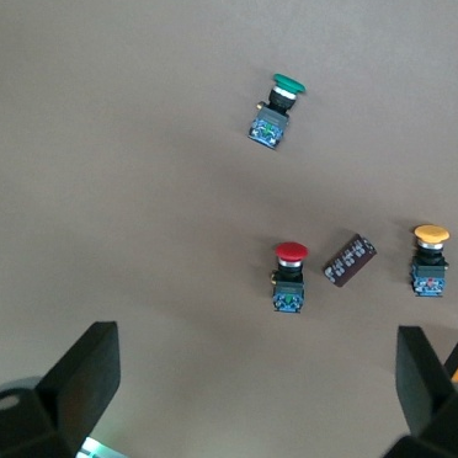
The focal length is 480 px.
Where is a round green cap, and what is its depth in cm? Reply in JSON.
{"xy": [286, 83], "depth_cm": 52.4}
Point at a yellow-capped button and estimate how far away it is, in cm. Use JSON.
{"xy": [429, 233], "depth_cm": 54.6}
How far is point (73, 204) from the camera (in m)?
0.581
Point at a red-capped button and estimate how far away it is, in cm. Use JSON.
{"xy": [288, 251], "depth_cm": 55.7}
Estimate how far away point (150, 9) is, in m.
0.538
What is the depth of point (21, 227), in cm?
58.8
